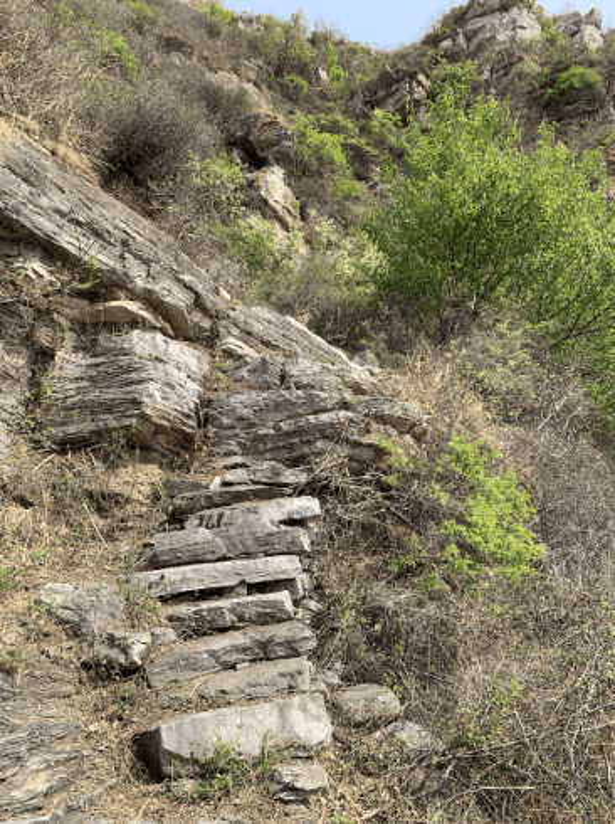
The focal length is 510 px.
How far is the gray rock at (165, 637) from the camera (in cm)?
389.6
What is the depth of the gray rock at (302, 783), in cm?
328.9
